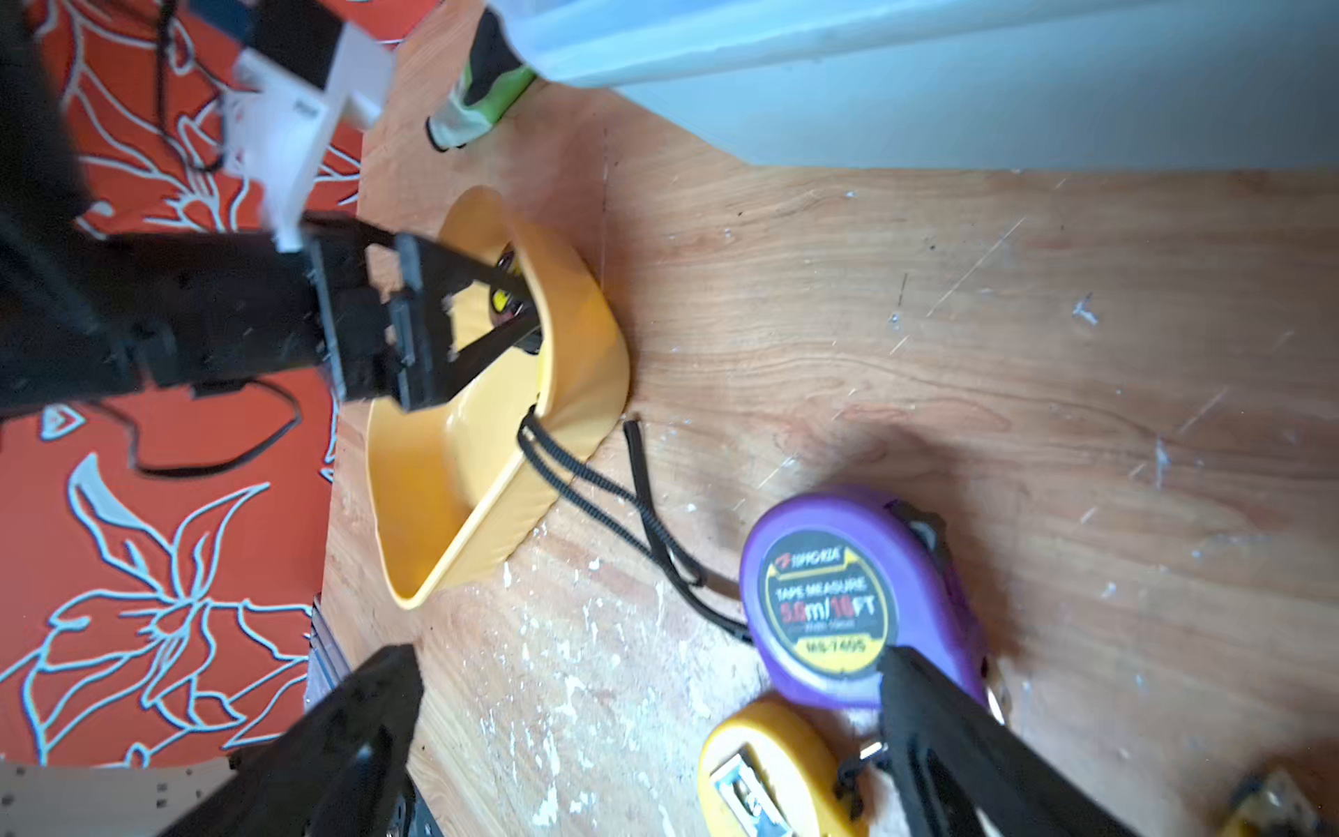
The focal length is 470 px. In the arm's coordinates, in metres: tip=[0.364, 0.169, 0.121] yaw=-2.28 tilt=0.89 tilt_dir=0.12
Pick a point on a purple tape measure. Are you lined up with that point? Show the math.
Purple tape measure: at (848, 579)
Going straight down, the gripper lands at: (821, 593)
Error right in the picture ≈ 0.008 m
Error up in the picture ≈ 0.006 m
Picture right, in the arm's axes = (cos(yaw), sin(yaw)) = (cos(-2.28), sin(-2.28)) = (-0.651, -0.759)
Picture up, in the arm's axes = (-sin(yaw), cos(yaw)) = (0.759, -0.651)
Move = error right · picture right + error up · picture up = 0.008 · (-0.651, -0.759) + 0.006 · (0.759, -0.651) = (-0.001, -0.010) m
New position = tip + move = (0.364, 0.169) + (-0.001, -0.010) = (0.363, 0.159) m
Distance to move = √((-0.001)² + (-0.010)²) = 0.010 m
Lined up (within 0.02 m)? 0.010 < 0.02, so yes
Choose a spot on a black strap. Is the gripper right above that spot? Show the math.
Black strap: at (685, 573)
Going straight down, the gripper lands at: (821, 593)
Error right in the picture ≈ -0.085 m
Error up in the picture ≈ -0.013 m, ignoring height (the point only appears above the landing spot because of the viewpoint)
Picture right, in the arm's axes = (cos(yaw), sin(yaw)) = (cos(-2.28), sin(-2.28)) = (-0.651, -0.759)
Picture up, in the arm's axes = (-sin(yaw), cos(yaw)) = (0.759, -0.651)
Move = error right · picture right + error up · picture up = -0.085 · (-0.651, -0.759) + (-0.013) · (0.759, -0.651) = (0.045, 0.073) m
New position = tip + move = (0.364, 0.169) + (0.045, 0.073) = (0.409, 0.242) m
Distance to move = √(0.045² + 0.073²) = 0.086 m
Lined up (within 0.02 m)? 0.086 ≥ 0.02, so no
